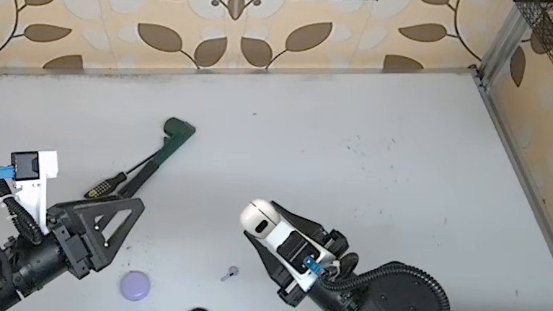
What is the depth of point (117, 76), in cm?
123.0
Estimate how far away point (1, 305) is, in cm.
54.3
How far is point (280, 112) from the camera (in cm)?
115.4
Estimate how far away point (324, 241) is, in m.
0.610
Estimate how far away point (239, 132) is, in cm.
111.7
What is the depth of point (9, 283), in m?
0.543
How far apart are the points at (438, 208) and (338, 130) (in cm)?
24.6
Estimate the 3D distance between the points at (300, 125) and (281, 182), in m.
0.159
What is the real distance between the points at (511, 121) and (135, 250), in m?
0.879
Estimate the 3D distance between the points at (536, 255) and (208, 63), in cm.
75.8
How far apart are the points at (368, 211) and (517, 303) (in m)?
0.279
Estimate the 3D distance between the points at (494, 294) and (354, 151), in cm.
35.0
